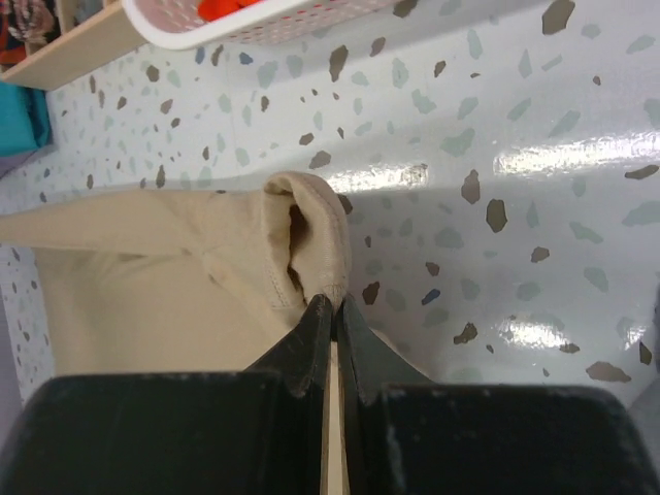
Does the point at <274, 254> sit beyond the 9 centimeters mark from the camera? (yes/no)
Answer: yes
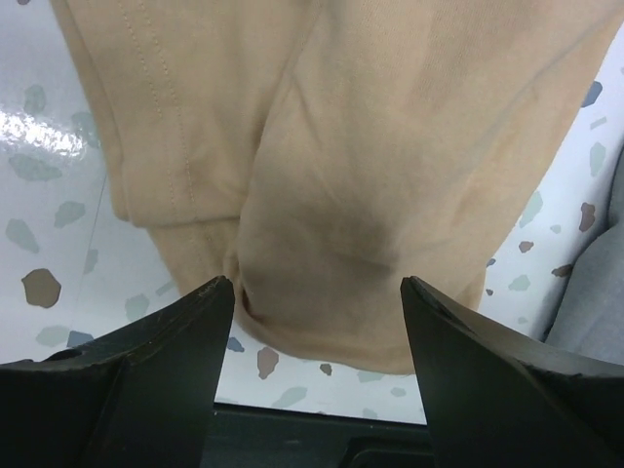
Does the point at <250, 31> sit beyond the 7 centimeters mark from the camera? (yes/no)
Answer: yes
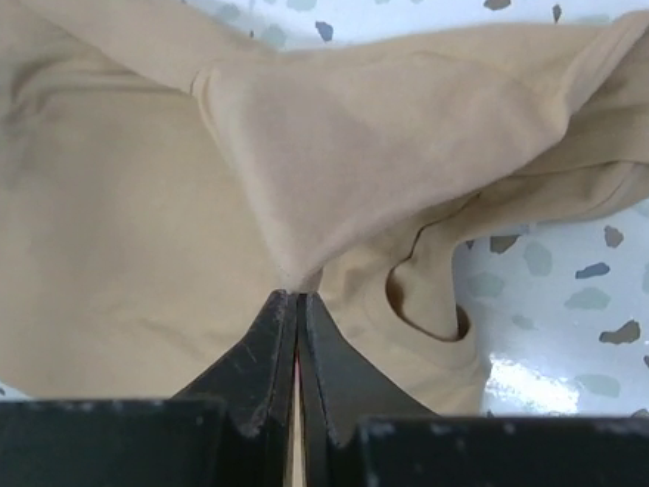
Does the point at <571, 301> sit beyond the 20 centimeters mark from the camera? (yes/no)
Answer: yes
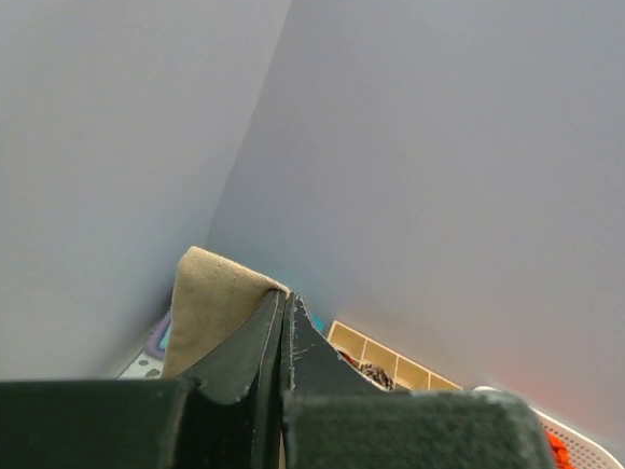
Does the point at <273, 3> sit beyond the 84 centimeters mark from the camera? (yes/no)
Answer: no
